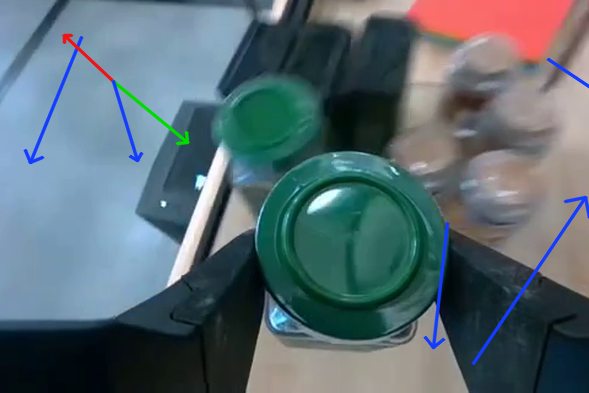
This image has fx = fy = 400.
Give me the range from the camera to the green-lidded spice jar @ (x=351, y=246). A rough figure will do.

9 cm

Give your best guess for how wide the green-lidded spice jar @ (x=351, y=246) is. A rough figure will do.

4 cm

